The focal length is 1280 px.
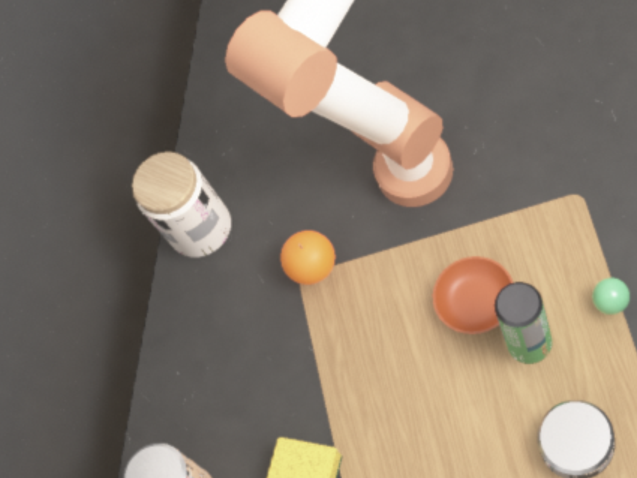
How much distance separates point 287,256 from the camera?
5.112ft

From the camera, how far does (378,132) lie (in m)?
1.436

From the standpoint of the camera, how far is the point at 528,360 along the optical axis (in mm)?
1469

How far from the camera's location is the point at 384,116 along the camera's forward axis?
4.649 ft

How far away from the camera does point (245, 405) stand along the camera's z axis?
1556 millimetres

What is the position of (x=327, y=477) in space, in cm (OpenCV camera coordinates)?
(1.1, 27.0, 145.8)

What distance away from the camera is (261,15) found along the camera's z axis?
49.22 inches

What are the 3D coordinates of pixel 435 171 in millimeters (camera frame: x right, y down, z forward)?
(145, -84, 1581)

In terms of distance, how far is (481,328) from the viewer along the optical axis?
1.502m

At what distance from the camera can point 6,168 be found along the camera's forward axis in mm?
1479

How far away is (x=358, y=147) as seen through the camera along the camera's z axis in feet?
5.452
